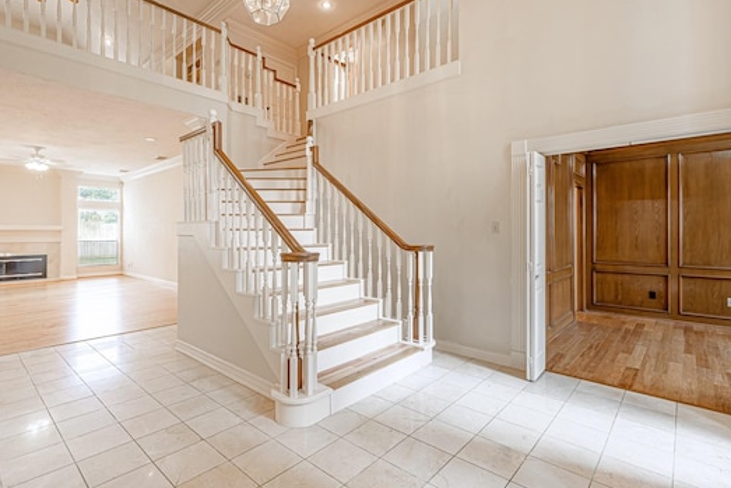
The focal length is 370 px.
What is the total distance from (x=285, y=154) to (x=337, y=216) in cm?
218

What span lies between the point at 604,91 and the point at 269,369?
3649 mm

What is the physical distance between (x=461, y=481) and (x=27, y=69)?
5.34 metres

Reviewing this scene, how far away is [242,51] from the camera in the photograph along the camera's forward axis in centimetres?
565

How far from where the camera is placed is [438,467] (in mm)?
2185

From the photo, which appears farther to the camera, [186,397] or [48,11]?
[48,11]

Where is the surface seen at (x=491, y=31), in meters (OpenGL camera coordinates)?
(1.27, 2.18, -3.80)

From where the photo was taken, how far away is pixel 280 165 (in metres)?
5.72

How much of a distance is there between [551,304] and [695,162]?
3.01 meters

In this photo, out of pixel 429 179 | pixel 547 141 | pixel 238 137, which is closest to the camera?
pixel 547 141

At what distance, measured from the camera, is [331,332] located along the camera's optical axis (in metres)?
3.42

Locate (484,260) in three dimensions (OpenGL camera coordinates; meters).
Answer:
(1.21, -0.16, -3.94)

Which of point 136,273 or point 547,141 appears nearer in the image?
point 547,141

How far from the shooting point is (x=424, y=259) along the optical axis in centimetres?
371

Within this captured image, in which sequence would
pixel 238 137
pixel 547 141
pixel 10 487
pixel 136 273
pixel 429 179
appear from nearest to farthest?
pixel 10 487 → pixel 547 141 → pixel 429 179 → pixel 238 137 → pixel 136 273

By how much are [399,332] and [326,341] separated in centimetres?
86

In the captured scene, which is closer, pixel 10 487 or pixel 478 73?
pixel 10 487

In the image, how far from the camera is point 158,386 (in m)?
3.09

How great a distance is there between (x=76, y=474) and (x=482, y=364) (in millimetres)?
3336

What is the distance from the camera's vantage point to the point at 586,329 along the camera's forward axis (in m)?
5.29

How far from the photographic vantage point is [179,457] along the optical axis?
84.6 inches

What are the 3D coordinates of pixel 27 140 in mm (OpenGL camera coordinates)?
(-5997, 1830, -6008)

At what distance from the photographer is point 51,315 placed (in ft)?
17.9
